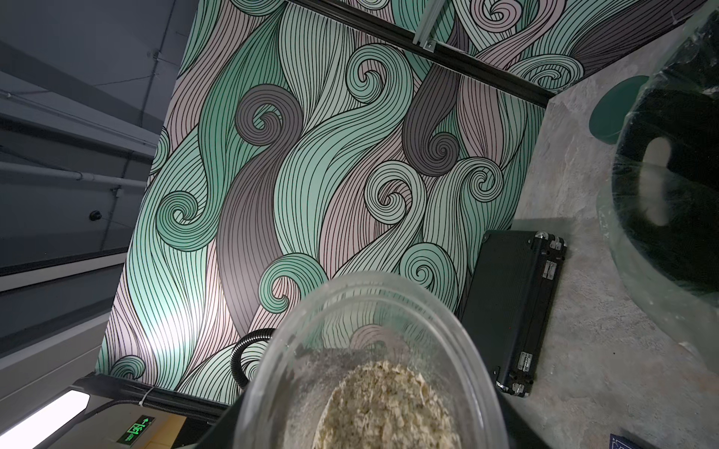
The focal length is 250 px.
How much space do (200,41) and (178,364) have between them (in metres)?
0.774

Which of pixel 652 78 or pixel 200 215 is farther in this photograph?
pixel 200 215

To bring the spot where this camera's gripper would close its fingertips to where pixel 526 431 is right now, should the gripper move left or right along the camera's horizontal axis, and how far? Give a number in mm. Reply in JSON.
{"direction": "right", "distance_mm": 38}

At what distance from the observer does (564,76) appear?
0.609m

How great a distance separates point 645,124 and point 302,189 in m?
0.609

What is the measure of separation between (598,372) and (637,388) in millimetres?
48

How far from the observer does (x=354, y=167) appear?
2.214 ft

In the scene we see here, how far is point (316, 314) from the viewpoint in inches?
3.54

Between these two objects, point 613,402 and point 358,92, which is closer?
point 613,402

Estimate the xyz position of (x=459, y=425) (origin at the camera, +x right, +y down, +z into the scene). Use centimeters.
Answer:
(2.9, 6.0, 8.0)

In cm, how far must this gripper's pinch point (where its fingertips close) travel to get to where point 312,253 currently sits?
59.7

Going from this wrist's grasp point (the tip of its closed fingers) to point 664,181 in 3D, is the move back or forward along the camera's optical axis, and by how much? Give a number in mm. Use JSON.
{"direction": "forward", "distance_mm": 86}

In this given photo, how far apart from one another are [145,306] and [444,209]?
819 mm

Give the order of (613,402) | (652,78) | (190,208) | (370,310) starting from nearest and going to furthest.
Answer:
(370,310) → (652,78) → (613,402) → (190,208)

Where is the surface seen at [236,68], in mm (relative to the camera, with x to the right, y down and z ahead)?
(-332, -364, 642)

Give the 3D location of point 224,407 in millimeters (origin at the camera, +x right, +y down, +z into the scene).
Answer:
(-379, 461, 671)

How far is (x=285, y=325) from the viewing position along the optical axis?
0.084 meters

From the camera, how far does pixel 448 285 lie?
0.710m

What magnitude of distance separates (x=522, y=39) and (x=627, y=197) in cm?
55.4

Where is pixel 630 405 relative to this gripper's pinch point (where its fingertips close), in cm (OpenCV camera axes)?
(34.6, 17.4, 23.5)

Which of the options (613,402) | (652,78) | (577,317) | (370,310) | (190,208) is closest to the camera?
(370,310)

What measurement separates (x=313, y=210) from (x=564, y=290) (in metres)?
0.564

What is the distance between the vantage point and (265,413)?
78 mm

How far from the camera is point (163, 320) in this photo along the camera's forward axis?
0.650m

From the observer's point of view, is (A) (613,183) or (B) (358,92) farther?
(B) (358,92)

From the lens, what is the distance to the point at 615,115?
35.2cm

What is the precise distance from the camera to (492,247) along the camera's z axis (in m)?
0.627
